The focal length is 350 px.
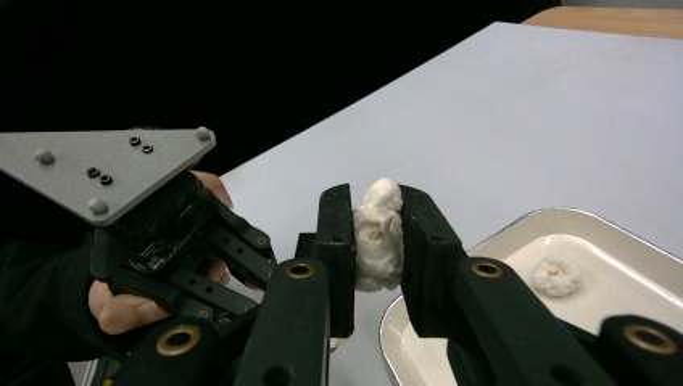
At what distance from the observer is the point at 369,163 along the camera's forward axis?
1.235 feet

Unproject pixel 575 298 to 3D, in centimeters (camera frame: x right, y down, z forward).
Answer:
(12.9, 5.8, 19.1)

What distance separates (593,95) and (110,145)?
0.372m

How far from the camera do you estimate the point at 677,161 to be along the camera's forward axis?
0.231m

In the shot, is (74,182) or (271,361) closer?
(271,361)

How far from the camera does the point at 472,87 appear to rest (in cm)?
41.0

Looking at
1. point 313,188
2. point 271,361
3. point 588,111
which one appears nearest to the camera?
point 271,361

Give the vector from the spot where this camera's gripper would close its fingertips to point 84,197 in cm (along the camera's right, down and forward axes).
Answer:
(-10.9, -0.5, 2.3)

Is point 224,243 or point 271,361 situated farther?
point 224,243

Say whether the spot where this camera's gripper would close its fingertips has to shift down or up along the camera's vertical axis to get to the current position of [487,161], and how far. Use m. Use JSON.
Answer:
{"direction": "up", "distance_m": 0.034}

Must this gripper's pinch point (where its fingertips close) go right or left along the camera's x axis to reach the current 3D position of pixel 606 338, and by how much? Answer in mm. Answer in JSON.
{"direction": "right", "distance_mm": 33}

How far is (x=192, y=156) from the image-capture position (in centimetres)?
15.2

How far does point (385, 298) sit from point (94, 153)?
0.190 metres

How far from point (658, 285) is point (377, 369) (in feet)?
0.511

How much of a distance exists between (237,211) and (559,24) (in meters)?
0.486

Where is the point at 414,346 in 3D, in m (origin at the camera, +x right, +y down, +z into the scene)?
(0.044, 0.092, 0.208)

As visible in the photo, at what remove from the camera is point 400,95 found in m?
0.469

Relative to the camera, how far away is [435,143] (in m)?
0.355

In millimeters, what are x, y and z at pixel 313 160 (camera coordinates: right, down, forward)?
(-34, -40, 431)

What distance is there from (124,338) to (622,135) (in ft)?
1.275

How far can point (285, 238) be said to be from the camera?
33.7 centimetres

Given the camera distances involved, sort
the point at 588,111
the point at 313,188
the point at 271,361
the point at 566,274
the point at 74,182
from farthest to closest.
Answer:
the point at 313,188 > the point at 588,111 > the point at 566,274 > the point at 74,182 > the point at 271,361

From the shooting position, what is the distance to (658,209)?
212 millimetres

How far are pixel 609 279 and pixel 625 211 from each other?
0.183 feet

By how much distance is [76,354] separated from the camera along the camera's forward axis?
0.888 feet

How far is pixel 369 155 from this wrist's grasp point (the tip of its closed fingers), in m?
0.282

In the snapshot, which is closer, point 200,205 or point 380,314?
point 200,205
